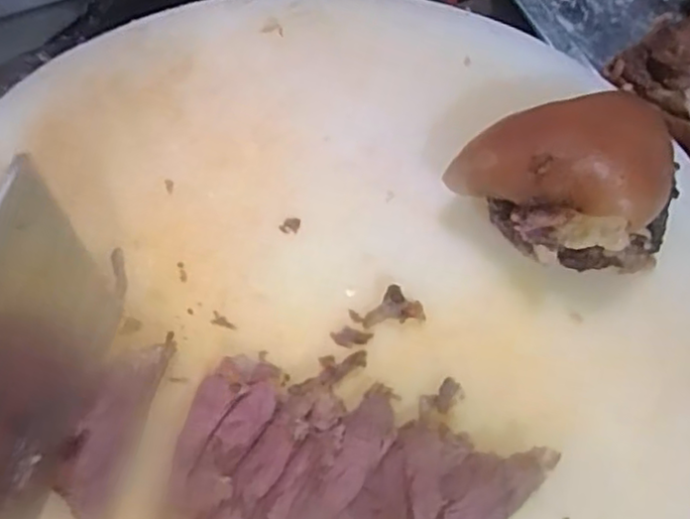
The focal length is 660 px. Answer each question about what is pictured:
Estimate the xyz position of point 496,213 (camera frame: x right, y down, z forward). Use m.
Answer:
(0.063, -0.019, 0.273)

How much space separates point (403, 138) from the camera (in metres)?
0.31

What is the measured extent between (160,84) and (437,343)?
17.8 cm

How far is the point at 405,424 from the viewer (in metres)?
0.25

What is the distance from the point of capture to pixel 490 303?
27.5 cm

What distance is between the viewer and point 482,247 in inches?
11.24

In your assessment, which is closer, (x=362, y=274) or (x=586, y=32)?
(x=362, y=274)

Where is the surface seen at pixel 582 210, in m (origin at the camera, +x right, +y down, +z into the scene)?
(0.089, -0.018, 0.242)

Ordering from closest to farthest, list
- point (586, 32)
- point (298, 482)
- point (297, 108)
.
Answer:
point (298, 482)
point (297, 108)
point (586, 32)

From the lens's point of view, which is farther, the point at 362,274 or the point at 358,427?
the point at 362,274

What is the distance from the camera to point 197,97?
31.9 centimetres

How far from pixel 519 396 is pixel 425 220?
87 mm

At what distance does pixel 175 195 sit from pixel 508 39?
0.591 ft

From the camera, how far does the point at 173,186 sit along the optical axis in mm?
298

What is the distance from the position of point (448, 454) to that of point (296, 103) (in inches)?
6.92

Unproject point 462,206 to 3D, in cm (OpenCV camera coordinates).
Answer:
(5.2, -2.3, 29.1)

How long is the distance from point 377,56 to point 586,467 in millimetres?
210

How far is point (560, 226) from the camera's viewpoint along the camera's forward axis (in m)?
0.25

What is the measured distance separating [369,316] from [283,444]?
65 millimetres

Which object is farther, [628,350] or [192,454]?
[628,350]

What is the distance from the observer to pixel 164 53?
0.33 meters

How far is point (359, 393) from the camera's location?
259 millimetres

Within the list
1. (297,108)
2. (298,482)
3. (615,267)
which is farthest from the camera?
(297,108)
